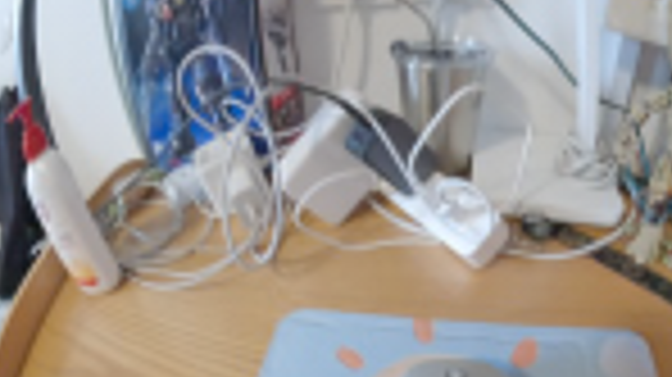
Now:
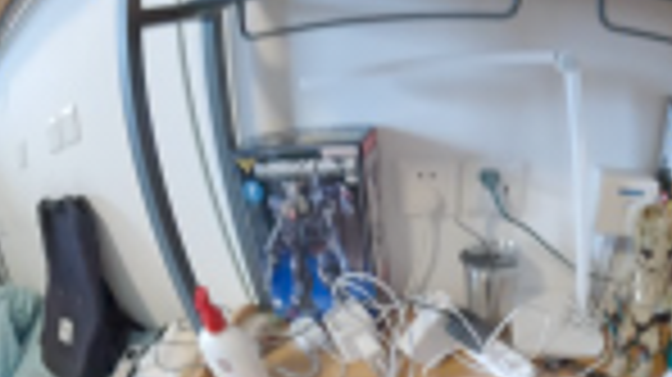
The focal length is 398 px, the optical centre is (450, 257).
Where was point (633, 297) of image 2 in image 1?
[671, 132]
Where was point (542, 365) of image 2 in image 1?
[518, 226]
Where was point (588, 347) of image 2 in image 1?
[596, 208]
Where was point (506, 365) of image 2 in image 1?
[452, 216]
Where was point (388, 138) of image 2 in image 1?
out of view
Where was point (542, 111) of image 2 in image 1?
out of view
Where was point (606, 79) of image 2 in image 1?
out of view
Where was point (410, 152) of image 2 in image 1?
out of view
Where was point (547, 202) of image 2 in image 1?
out of view
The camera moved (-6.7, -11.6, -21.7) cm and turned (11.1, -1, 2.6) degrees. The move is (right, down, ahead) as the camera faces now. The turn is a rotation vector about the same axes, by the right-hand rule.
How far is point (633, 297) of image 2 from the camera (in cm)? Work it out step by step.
Same point in image 1: (671, 132)
Lens distortion: too large to triangulate
Depth ≈ 52.1 cm
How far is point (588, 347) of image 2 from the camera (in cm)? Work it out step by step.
Same point in image 1: (596, 208)
Lens distortion: too large to triangulate
Depth ≈ 54.7 cm
